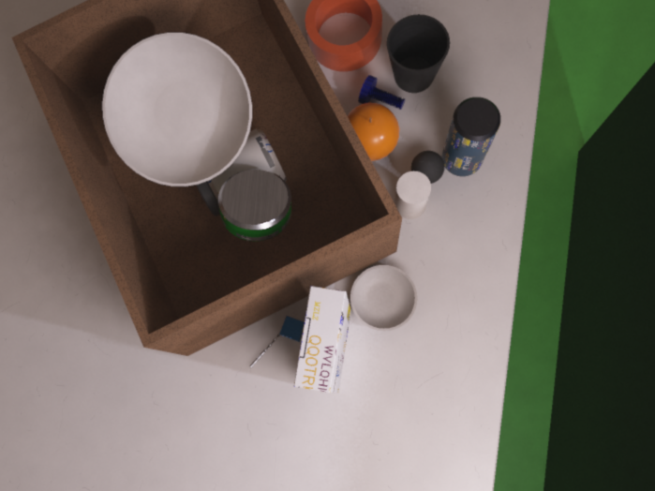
Tell me how far into the scene the bowl at 383,298 sits, measured from the camera.
[1] 7.3 inches [2] 33.5 inches [3] 15.6 inches [4] 72.0 inches
[2] 33.5 inches
How far does the box at 323,340 lie from the point of view of this shot?
[1] 13.6 inches [2] 26.5 inches [3] 100.2 inches [4] 51.5 inches
[2] 26.5 inches
So how far away from us is the spot at 359,58 in this picture?
[1] 19.0 inches [2] 35.4 inches
[2] 35.4 inches
